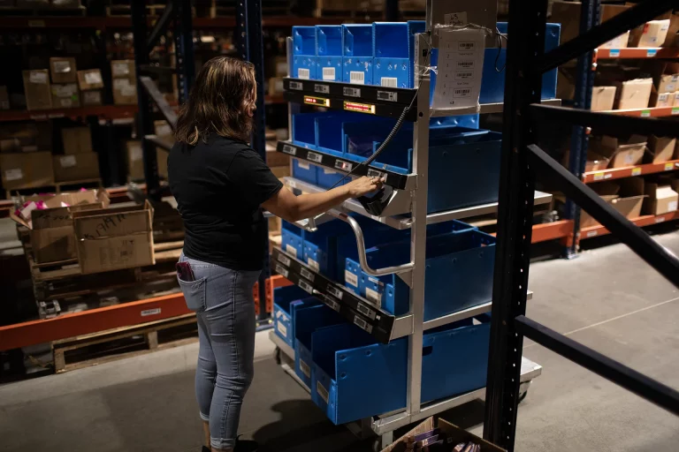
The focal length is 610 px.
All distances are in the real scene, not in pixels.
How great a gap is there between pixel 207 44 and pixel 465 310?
6.10 meters

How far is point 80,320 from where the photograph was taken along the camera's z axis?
12.2 ft

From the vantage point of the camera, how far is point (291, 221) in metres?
2.51

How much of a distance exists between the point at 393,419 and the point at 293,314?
2.61 ft

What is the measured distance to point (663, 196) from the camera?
19.9 feet

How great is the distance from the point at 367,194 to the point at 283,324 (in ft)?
3.48

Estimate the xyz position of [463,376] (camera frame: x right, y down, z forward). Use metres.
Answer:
(0.64, 0.77, 3.12)

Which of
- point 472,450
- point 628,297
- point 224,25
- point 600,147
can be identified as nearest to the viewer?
point 472,450

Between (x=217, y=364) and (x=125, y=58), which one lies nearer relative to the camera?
(x=217, y=364)

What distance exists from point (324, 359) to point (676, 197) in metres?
4.71

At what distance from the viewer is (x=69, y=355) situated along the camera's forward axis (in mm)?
3979

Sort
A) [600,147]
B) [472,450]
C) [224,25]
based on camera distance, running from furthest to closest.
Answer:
1. [224,25]
2. [600,147]
3. [472,450]

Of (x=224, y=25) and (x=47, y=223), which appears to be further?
(x=224, y=25)

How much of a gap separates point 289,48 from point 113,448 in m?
2.29

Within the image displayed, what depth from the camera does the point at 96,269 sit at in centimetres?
398

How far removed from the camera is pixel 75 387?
140 inches

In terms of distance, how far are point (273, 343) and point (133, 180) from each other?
4127 millimetres

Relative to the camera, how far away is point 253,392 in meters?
3.52

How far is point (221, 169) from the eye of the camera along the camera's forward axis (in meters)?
2.31

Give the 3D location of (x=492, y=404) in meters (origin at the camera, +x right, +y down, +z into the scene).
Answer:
(0.57, 0.67, 2.27)

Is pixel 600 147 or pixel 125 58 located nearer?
pixel 600 147

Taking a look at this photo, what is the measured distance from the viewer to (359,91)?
9.07 ft

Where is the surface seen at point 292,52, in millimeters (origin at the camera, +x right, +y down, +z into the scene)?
(-264, -968, 3393)
